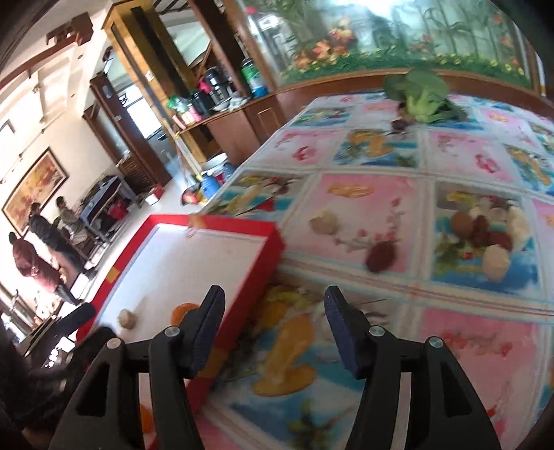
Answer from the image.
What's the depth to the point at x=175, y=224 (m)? 0.283 m
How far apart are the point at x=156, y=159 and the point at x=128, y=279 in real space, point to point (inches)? 134.8 in
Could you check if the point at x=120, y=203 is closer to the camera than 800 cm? yes
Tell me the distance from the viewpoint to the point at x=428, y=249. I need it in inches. 5.5 in
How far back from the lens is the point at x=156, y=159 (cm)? 293.4 cm
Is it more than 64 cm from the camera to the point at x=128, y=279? no
